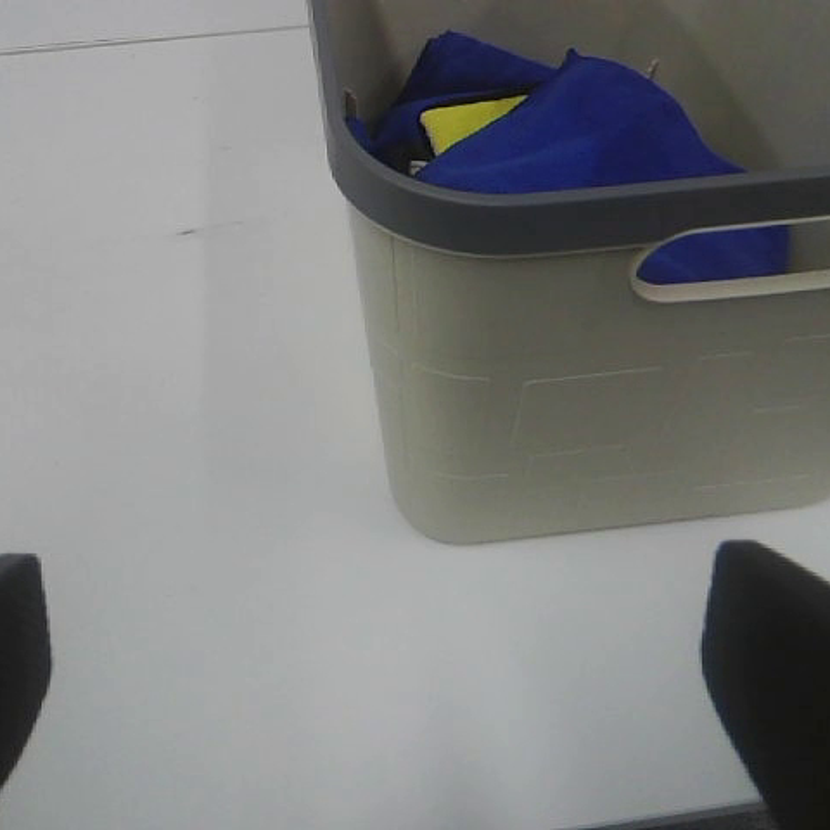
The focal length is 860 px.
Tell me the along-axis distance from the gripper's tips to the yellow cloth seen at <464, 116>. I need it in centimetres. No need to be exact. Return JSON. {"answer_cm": 41}
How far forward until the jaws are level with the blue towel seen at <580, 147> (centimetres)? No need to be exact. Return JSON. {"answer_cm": 35}
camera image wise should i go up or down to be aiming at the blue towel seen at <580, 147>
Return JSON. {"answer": "up"}
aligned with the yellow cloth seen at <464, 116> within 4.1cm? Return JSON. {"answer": false}
